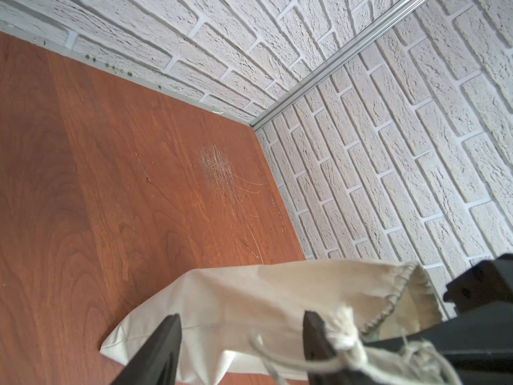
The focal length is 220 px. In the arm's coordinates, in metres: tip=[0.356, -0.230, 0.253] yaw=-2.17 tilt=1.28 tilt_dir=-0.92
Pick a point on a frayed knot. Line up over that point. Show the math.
Frayed knot: at (345, 328)
Going straight down, the gripper lands at: (76, 356)
Error right in the image: about 0.009 m
Error up in the image: about -0.006 m (measured in the arm's xy plane; from this camera angle, the point appears above the landing spot)
Image right, in the arm's axes = (cos(yaw), sin(yaw)) = (cos(-2.17), sin(-2.17)) = (-0.564, -0.826)
Image up, in the arm's axes = (-sin(yaw), cos(yaw)) = (0.826, -0.564)
Move = error right * image right + error up * image up = 0.009 * (-0.564, -0.826) + (-0.006) * (0.826, -0.564) = (-0.010, -0.004) m
Target = tip + move = (0.356, -0.230) + (-0.010, -0.004) = (0.346, -0.234) m
Distance to move = sqrt((-0.010)^2 + (-0.004)^2) = 0.011 m
Lined up before the move (within 0.02 m)? 0.011 < 0.02, so yes
